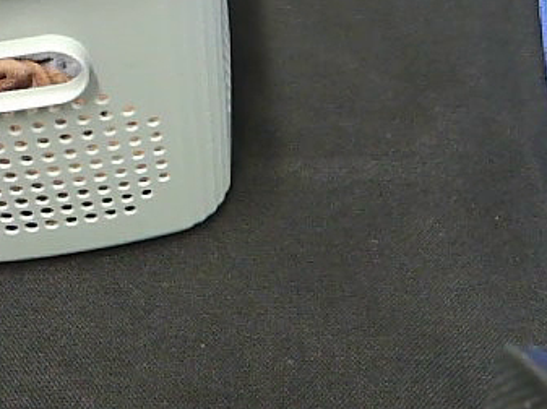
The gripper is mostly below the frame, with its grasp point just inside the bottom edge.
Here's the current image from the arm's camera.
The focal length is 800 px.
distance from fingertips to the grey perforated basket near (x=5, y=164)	28.4 centimetres.
